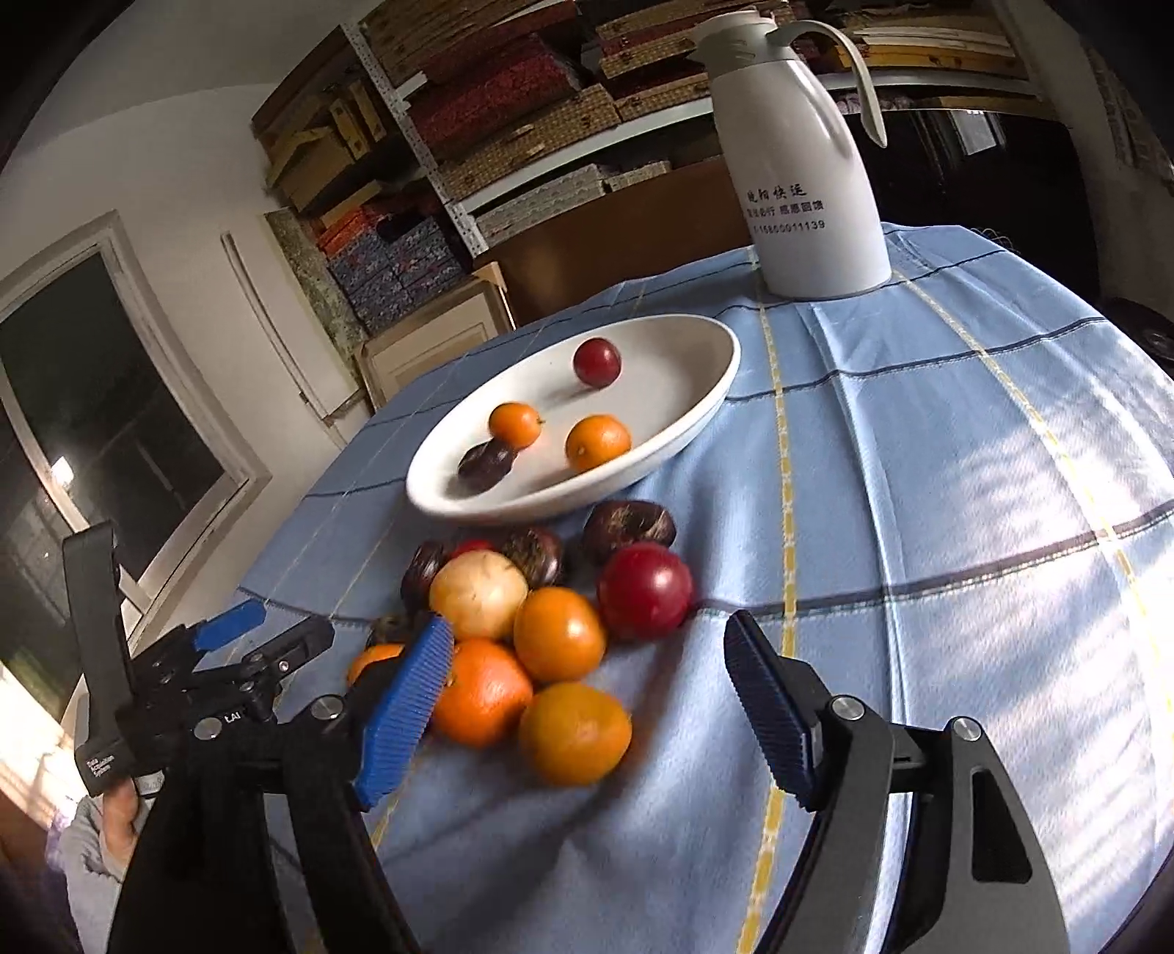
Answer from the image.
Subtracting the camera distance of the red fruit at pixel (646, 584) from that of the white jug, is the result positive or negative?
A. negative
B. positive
B
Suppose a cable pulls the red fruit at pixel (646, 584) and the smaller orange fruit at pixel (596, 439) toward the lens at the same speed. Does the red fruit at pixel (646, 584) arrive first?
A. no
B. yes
B
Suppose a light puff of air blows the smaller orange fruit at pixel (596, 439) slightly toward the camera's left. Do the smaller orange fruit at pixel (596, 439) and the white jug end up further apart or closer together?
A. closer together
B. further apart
B
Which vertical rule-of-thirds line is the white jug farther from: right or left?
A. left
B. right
A
